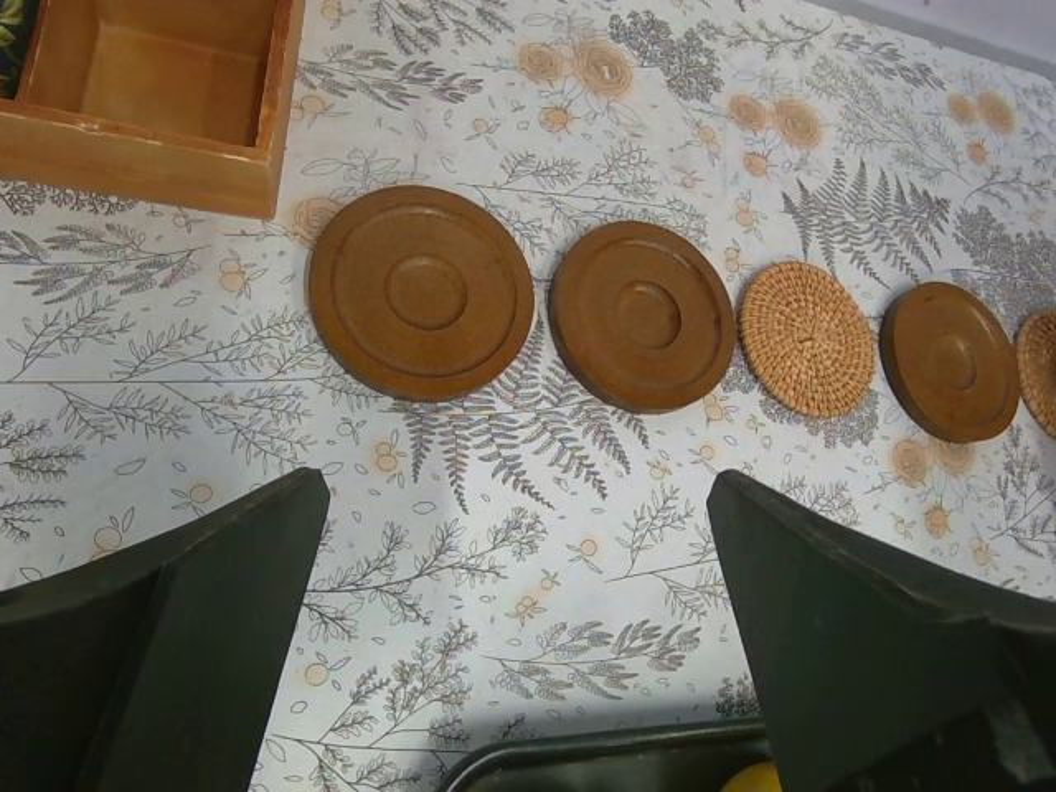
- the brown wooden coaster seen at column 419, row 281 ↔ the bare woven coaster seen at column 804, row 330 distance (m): 0.23
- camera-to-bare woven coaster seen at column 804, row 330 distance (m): 0.39
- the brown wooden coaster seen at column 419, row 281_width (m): 0.11
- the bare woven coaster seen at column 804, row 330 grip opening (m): 0.10
